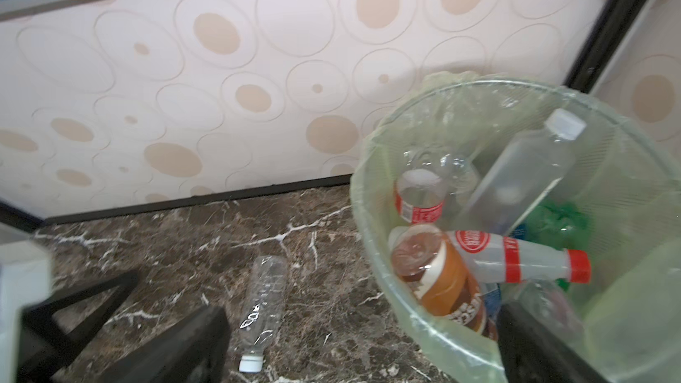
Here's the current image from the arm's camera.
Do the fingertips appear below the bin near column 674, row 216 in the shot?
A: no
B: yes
B: yes
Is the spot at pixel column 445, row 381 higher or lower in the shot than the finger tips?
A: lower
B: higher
A: lower
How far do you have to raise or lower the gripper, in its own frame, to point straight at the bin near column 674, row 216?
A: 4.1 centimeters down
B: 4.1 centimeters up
A: 4.1 centimeters down
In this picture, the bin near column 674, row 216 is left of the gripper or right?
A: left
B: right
B: right
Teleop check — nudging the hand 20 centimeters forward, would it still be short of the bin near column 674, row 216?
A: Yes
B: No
B: No
